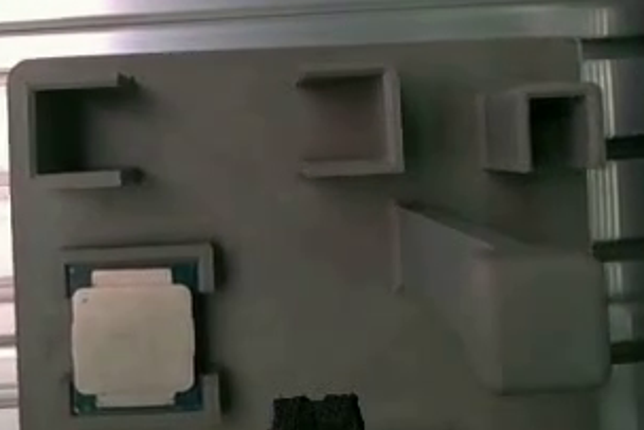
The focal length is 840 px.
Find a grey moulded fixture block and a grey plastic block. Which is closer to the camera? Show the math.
Grey moulded fixture block: pixel (541, 126), depth ≈ 30.8 cm
Grey plastic block: pixel (526, 306), depth ≈ 17.8 cm
Compare the depths: 17.8 < 30.8
Closer: grey plastic block
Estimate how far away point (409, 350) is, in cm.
31.6
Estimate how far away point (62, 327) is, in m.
0.311
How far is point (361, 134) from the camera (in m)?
0.316
